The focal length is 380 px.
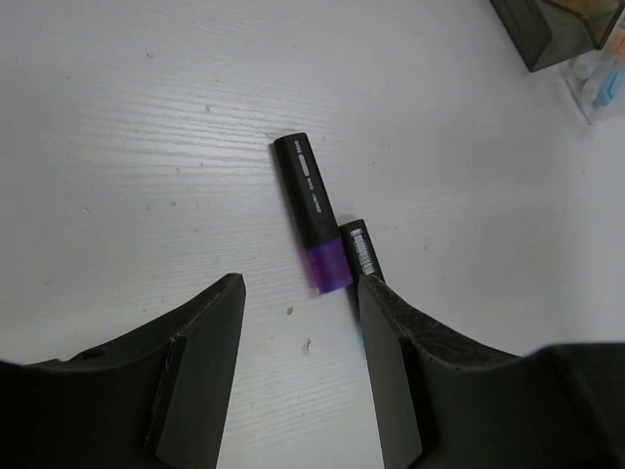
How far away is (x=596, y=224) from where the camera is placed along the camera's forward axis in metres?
0.451

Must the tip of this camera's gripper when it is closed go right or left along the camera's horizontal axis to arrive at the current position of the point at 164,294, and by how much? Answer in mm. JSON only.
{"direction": "left", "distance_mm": 78}

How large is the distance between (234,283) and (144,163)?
118mm

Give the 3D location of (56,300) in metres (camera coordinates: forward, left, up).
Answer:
(0.188, 0.129, -0.030)

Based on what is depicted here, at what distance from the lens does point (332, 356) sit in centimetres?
26.6

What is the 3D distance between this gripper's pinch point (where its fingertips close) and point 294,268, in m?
0.104

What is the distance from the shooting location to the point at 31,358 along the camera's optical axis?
0.598ft

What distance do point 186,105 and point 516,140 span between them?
0.318 metres

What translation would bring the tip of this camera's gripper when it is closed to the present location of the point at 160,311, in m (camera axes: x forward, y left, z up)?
(0.062, 0.080, -0.023)

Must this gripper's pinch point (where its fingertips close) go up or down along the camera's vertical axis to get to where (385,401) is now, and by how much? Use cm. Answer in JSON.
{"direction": "down", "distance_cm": 2.5}

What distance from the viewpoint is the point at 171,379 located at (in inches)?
2.93

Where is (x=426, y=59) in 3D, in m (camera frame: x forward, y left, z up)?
(0.320, -0.094, 0.153)

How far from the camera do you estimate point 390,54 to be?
301 millimetres

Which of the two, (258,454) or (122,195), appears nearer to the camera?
(122,195)

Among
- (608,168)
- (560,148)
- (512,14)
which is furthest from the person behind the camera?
(608,168)

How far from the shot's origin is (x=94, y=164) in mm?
198

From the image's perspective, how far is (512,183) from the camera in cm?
37.2

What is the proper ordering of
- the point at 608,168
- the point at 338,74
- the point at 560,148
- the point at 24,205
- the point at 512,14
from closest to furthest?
the point at 24,205, the point at 338,74, the point at 512,14, the point at 560,148, the point at 608,168

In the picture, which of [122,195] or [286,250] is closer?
[122,195]

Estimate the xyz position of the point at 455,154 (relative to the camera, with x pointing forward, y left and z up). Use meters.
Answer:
(0.333, -0.123, 0.075)

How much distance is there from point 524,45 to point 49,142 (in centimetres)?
41.6

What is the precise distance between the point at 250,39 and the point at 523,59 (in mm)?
299

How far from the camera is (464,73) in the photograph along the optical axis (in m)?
0.344

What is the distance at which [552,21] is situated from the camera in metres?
0.349

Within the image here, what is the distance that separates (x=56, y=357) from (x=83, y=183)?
0.088 m

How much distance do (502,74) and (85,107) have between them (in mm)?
362
